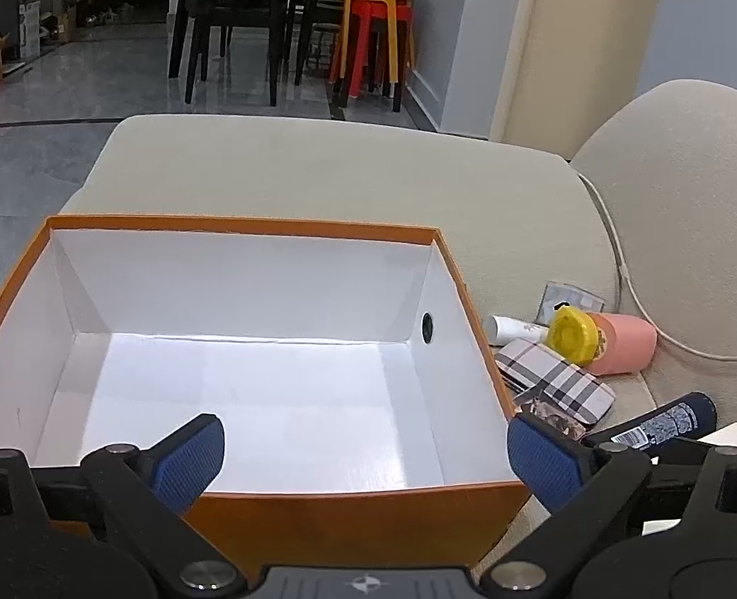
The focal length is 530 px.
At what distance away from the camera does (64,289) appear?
36.9cm

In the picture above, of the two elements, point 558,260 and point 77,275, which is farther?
point 558,260

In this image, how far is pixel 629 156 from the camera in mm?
543

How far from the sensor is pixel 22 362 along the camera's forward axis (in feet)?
0.981

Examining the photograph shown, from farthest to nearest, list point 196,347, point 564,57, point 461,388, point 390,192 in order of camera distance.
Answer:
point 564,57 → point 390,192 → point 196,347 → point 461,388

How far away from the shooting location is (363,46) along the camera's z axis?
1.993 metres

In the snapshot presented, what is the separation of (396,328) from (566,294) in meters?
0.170

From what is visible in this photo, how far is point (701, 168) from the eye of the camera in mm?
436

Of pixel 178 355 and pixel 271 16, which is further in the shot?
pixel 271 16

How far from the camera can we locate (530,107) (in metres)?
1.813

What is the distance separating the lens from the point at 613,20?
1.634 metres

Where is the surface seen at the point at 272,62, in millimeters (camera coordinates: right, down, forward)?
(-405, -997, 2044)

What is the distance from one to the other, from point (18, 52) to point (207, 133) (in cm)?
345.0

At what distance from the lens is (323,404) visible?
1.263ft

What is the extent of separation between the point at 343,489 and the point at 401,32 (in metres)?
2.109

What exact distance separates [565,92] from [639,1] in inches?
19.87

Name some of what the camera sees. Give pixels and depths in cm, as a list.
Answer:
- orange box (349, 513): 22.0 cm

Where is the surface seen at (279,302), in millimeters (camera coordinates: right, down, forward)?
(-68, 2, 401)
